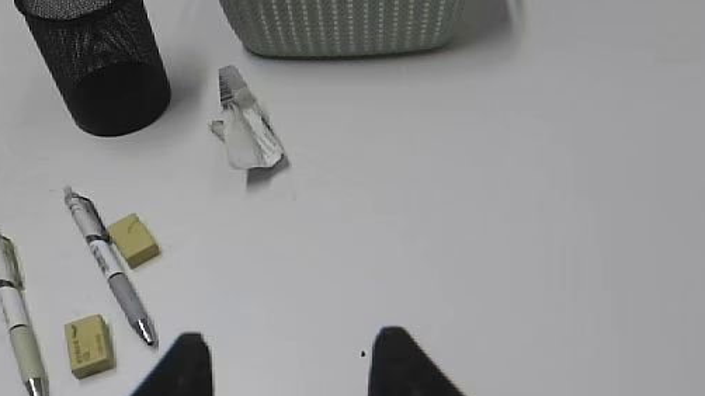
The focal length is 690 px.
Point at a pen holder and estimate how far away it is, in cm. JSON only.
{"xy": [79, 2], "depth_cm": 47.2}
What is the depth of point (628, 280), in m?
0.372
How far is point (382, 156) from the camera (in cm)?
45.1
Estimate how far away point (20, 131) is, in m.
0.508
